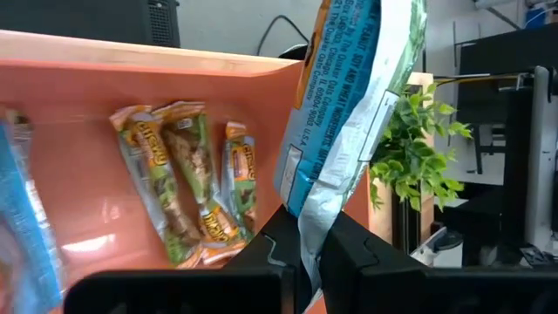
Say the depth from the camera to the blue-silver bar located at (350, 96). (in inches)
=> around 2.8in
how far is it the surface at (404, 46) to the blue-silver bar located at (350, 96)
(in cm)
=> around 1.7cm
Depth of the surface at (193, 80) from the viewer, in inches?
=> around 7.0in
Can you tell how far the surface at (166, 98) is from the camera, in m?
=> around 0.209m
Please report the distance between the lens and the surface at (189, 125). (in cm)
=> around 21.3cm
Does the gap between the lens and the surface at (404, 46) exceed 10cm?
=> no
